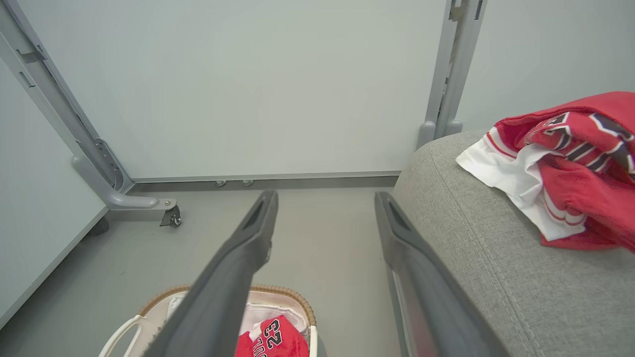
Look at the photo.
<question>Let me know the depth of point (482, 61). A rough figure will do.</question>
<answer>Roughly 0.54 meters</answer>
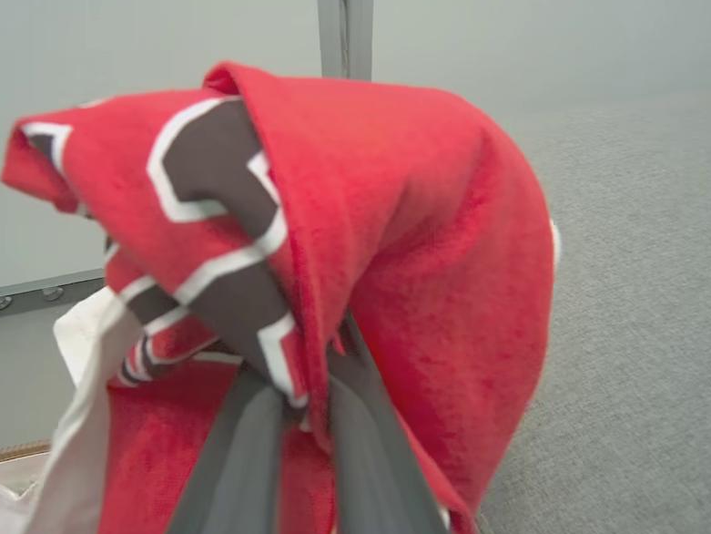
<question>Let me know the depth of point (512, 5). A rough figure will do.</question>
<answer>Roughly 0.73 meters</answer>
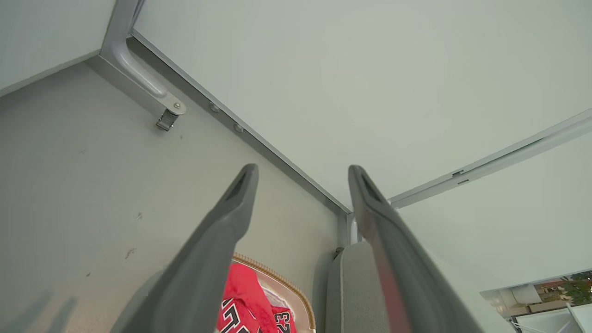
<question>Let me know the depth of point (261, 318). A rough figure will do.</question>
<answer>Roughly 0.39 meters</answer>
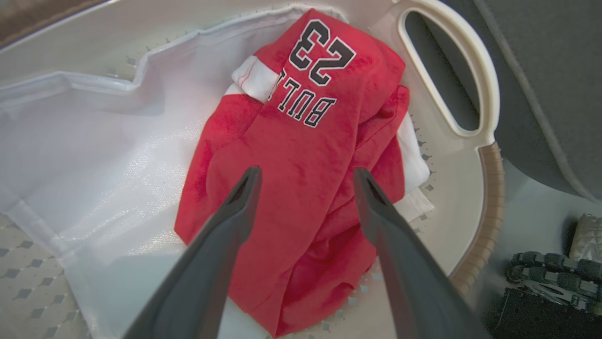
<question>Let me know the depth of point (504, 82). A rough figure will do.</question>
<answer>Roughly 0.24 meters</answer>
